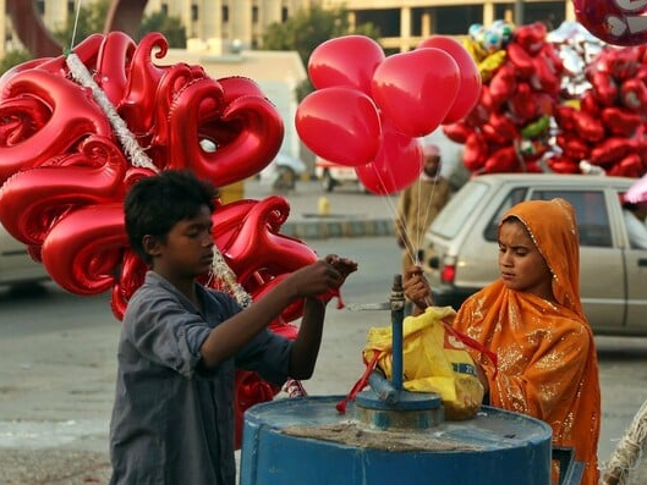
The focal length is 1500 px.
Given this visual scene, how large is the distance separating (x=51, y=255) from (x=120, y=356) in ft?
3.91

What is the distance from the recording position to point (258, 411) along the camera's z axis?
3455 mm

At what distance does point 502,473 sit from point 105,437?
556cm

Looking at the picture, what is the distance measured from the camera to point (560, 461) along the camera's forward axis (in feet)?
12.5

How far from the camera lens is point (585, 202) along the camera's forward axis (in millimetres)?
11878

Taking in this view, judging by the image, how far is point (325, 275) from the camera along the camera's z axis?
130 inches

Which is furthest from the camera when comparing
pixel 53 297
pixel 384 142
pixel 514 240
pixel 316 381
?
pixel 53 297

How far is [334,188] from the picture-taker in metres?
45.3

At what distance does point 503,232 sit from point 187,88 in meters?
1.11

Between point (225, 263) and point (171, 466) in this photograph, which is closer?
point (171, 466)

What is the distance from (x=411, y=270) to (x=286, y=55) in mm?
66133

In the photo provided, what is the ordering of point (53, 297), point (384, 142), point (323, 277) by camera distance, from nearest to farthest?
point (323, 277) < point (384, 142) < point (53, 297)

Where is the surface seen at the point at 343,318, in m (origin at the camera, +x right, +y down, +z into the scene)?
(0.19, 0.73, 14.53)

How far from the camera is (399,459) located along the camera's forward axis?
10.1 ft

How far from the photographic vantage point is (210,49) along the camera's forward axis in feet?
211

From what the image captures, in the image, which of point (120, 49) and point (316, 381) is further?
point (316, 381)

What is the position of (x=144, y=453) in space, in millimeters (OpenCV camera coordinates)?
(-410, 486, 3441)

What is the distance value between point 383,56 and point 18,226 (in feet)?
5.18

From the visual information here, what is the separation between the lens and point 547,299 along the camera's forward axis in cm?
435

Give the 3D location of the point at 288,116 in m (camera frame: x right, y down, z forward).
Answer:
(-1.12, -3.96, 47.19)

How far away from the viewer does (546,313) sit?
4294 mm

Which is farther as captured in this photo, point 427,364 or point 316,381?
point 316,381

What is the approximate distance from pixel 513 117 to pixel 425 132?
288 inches
